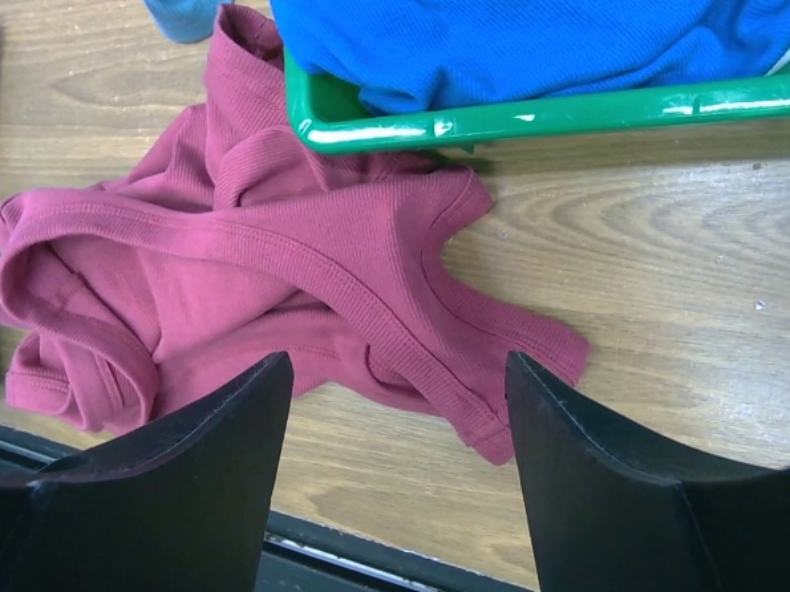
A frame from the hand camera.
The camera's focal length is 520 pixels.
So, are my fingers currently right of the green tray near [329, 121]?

Yes.

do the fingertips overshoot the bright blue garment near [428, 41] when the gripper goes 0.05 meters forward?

No.

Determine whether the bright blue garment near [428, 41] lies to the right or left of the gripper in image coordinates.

Right.

